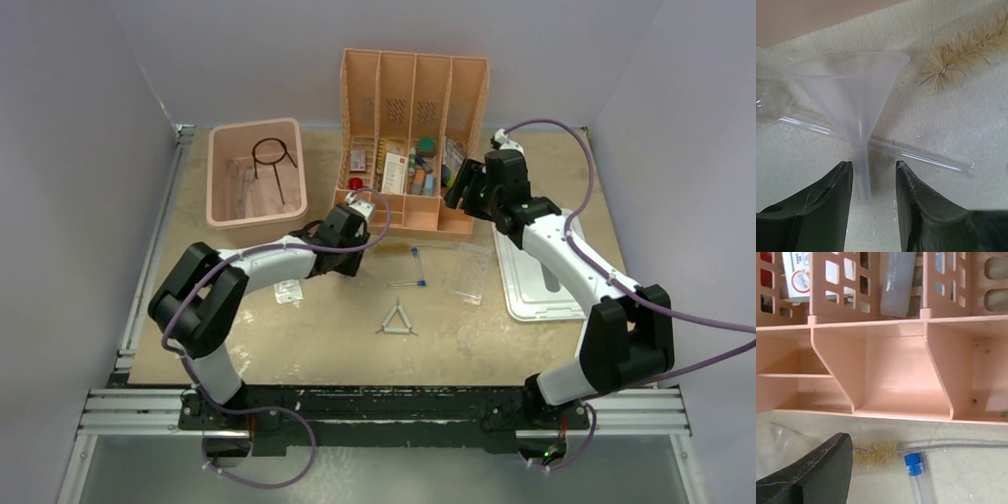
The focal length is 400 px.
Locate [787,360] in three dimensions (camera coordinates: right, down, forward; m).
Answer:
(-0.080, -0.015, 0.355)

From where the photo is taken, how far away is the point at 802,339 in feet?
1.160

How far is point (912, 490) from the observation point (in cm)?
32.2

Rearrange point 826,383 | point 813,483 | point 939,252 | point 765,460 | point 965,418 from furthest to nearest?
point 765,460
point 826,383
point 965,418
point 939,252
point 813,483

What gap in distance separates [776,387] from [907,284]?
0.453 feet

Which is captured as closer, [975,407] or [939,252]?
[939,252]

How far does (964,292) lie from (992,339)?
0.041 metres

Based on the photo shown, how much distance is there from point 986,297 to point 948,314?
0.192 ft

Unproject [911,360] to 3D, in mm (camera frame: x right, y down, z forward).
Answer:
(23, -13, 297)

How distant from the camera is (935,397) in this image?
28.6 centimetres

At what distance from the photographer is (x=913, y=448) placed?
1.054ft

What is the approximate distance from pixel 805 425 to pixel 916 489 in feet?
0.411

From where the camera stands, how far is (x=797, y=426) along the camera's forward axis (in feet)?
1.264

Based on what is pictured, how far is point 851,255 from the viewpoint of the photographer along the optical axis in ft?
0.986

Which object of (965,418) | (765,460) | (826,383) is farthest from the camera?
(765,460)

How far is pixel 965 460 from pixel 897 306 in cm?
13.2

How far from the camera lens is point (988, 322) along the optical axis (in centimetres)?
21.2

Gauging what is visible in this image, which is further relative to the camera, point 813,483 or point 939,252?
point 939,252

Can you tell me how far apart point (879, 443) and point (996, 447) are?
0.103 m

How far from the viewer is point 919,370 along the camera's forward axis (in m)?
0.294

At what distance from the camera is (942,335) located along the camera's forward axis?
24.0cm

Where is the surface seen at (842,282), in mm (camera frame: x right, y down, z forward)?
(-27, -67, 290)
